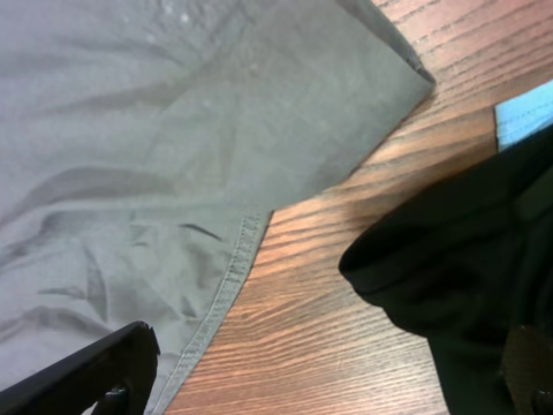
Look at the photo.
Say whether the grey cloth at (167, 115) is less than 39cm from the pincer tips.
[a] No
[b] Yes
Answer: b
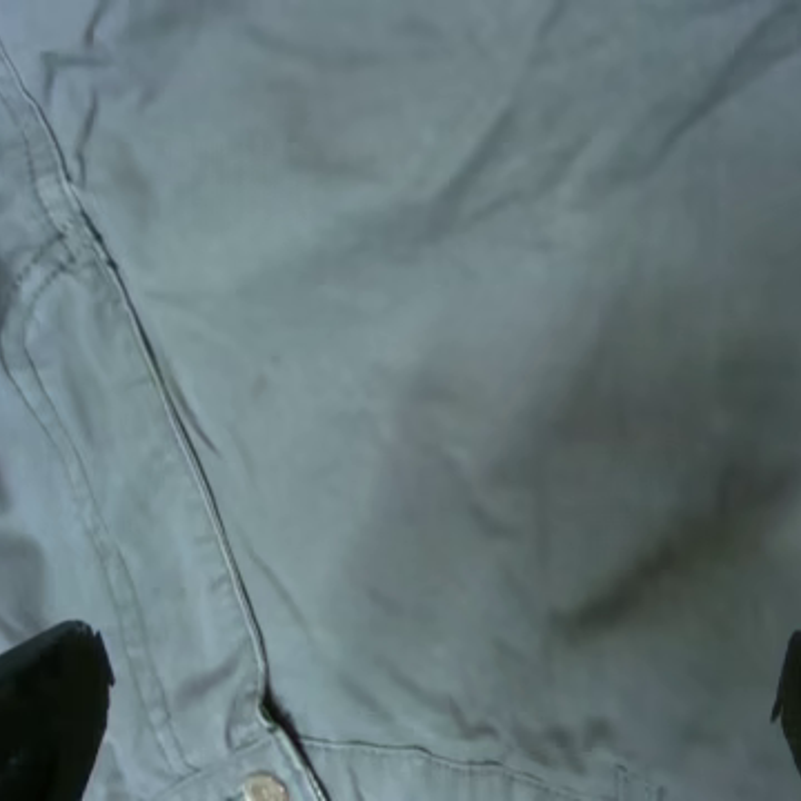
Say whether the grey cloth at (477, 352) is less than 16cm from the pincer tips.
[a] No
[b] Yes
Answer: b
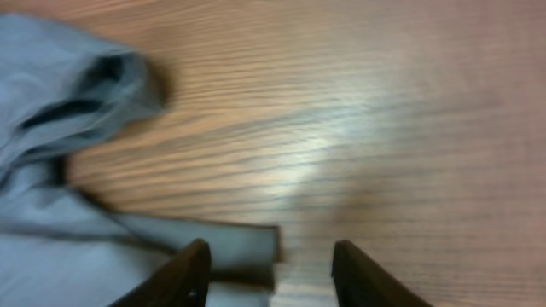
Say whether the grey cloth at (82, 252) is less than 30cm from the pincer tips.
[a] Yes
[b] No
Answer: a
